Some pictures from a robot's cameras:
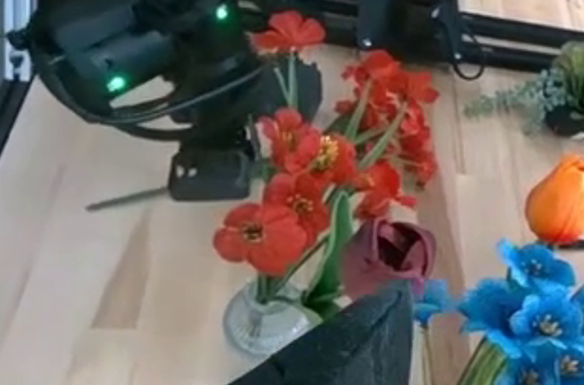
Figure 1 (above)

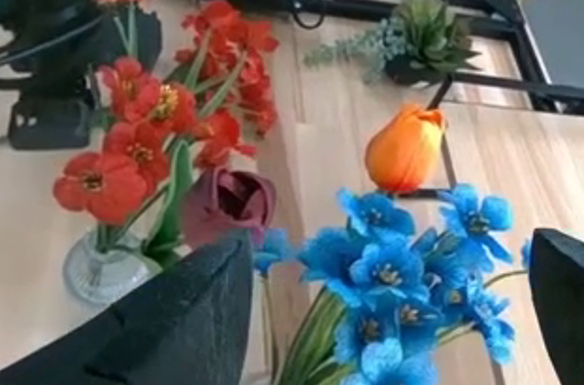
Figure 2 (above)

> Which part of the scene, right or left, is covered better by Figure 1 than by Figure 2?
left
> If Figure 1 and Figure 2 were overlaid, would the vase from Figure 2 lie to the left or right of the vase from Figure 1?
left
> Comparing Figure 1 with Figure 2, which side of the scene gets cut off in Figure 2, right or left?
left
